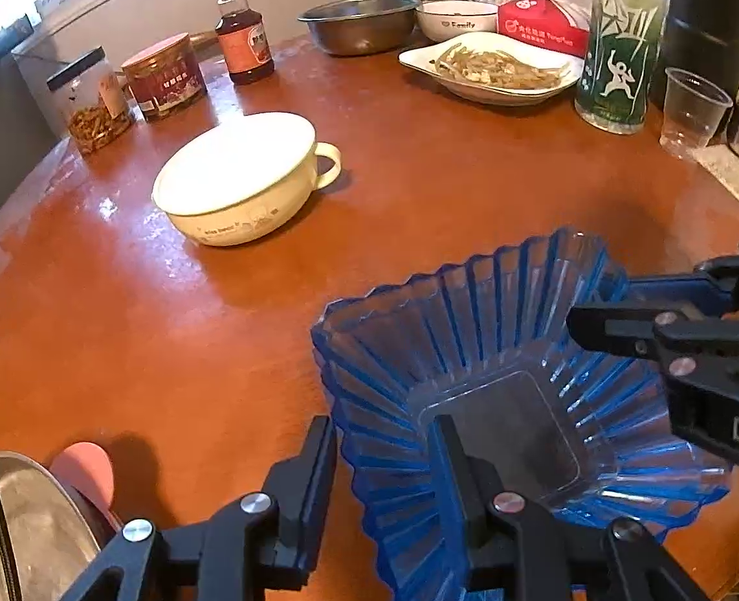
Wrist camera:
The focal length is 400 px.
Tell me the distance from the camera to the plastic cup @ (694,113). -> Depth: 8.7 in.
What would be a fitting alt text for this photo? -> Robot grippers work at a dining table set with dishes, jars and bottles.
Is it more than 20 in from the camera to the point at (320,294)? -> No
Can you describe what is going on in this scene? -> Black gripper jaws reach in over a reddish-brown table, with one of them at the side of a clear blue ribbed container. A lidded cream bowl with a handle sits farther back, and jars, bottles, bowls and a plate of food are arranged along the far edge.
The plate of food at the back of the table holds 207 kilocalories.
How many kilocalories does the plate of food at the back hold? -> The plate of food holds 207 kilocalories.
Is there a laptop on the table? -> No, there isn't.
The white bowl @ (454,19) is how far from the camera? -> The camera is 14.9 in from the white bowl @ (454,19).
